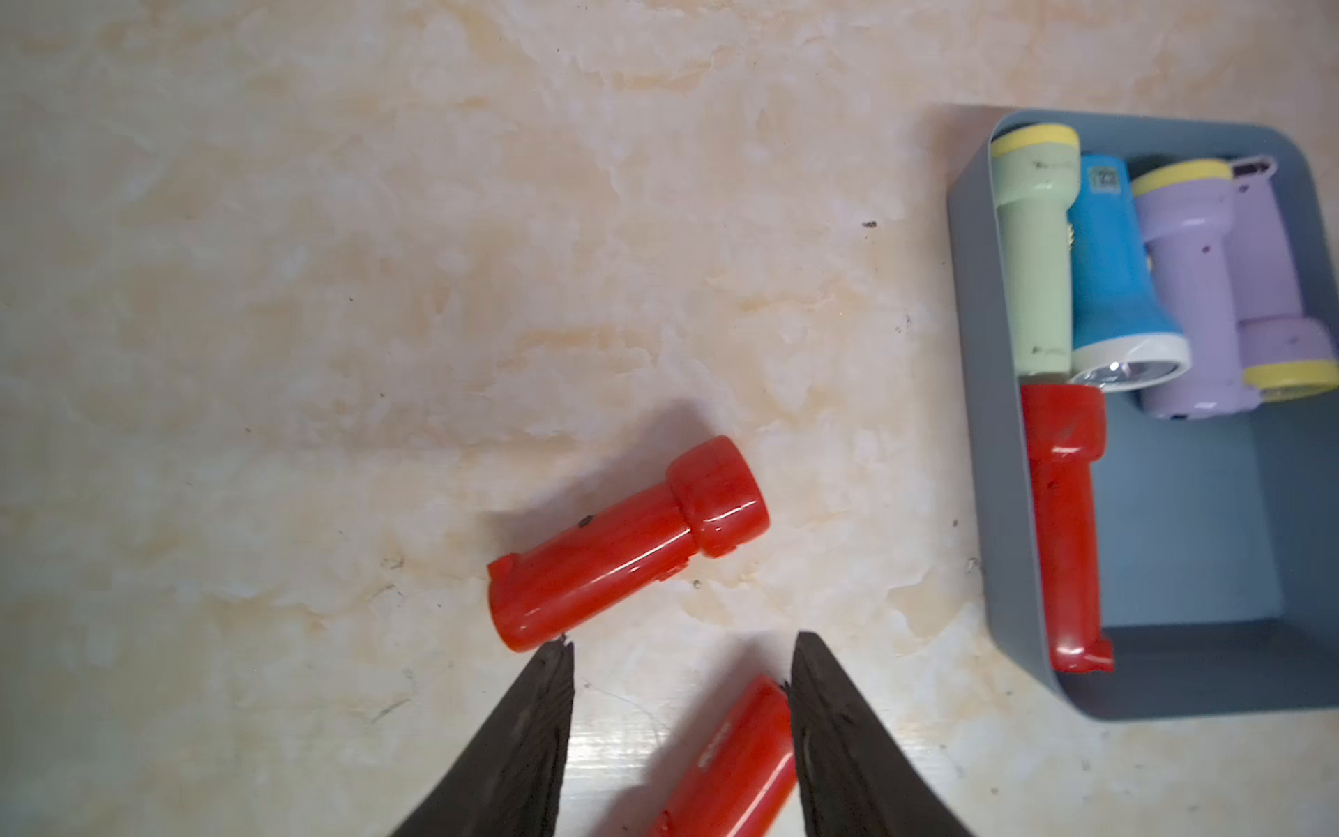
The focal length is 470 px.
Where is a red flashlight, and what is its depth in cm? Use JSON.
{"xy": [704, 510], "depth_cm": 19.0}
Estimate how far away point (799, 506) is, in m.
0.236
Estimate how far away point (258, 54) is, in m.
0.246
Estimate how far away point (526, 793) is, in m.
0.071
